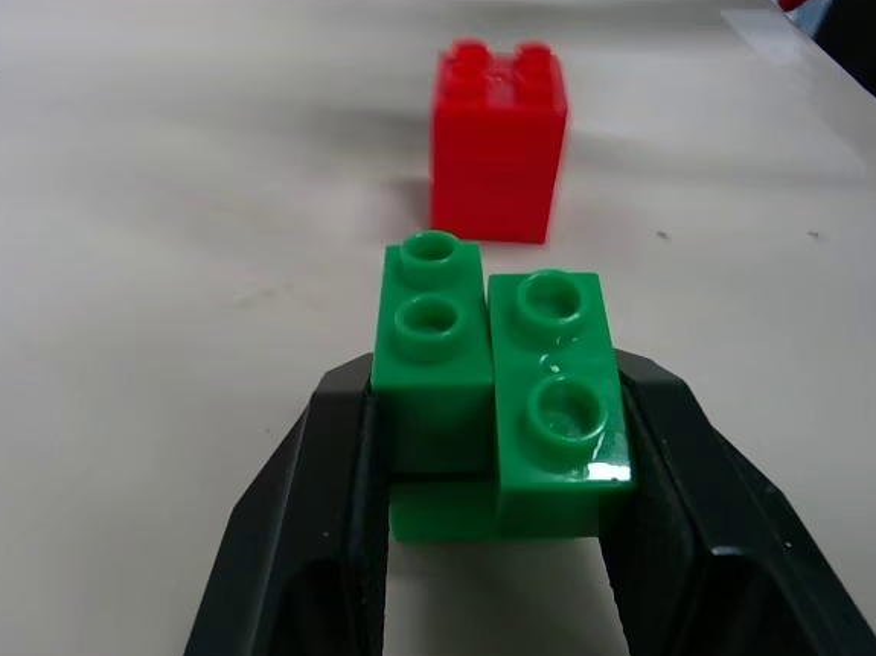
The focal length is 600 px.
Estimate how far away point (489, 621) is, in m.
0.09
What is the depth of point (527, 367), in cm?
7.8
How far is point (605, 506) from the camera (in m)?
0.07
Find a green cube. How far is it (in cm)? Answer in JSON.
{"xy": [503, 384], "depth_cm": 7.7}
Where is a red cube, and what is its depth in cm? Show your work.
Location: (495, 140)
Edges: (494, 240), (502, 55)
Size in pixels = √((502 - 494)² + (240 - 55)²) = 185 px
True size ≈ 4.8 cm
Distance = focal length · true size / size in pixels = 600 · 4.8 / 185 = 15.6 cm
